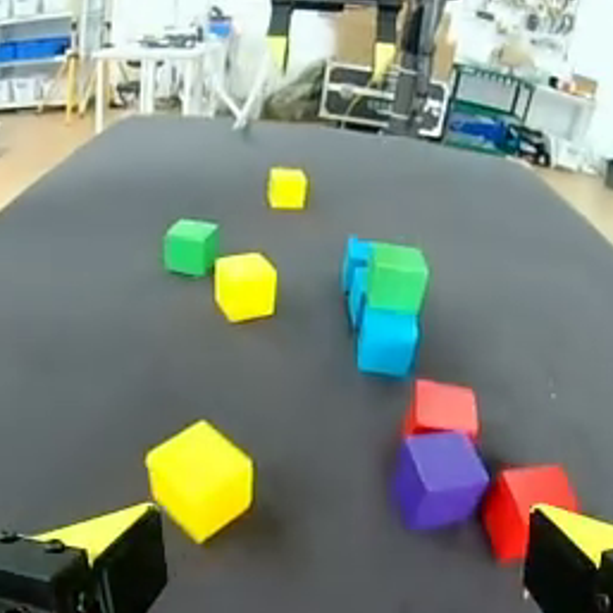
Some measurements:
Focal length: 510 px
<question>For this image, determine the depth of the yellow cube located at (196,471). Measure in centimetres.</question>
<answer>Around 17.8 cm.</answer>
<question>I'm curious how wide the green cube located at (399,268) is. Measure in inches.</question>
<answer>About 1.3 in, judging by the image.</answer>
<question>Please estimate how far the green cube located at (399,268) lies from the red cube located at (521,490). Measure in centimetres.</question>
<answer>Looks like 13.8 cm.</answer>
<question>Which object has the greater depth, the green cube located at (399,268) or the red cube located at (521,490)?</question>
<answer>My answer is the green cube.</answer>
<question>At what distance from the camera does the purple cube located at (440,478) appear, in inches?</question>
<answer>7.8 in.</answer>
